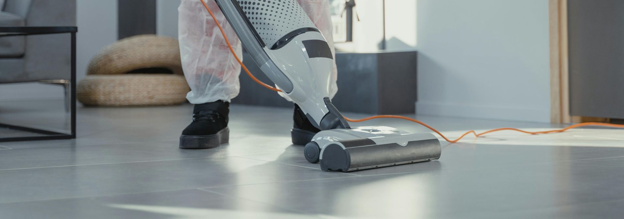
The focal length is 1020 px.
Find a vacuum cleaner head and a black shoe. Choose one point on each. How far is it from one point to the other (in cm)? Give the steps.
Vacuum cleaner head: pixel (370, 148), depth ≈ 246.2 cm
Black shoe: pixel (207, 127), depth ≈ 299.9 cm
Gap across the image ≈ 44.8 cm
Depth gap = 299.9 - 246.2 = 53.7 cm
Distance = sqrt(gap across the image^2 + depth gap^2) = sqrt(44.8^2 + 53.7^2) = 69.9 cm
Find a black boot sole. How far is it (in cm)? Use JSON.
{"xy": [204, 140], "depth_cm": 295.5}
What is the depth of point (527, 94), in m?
4.091
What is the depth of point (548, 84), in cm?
399.2
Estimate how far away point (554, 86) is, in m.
3.962
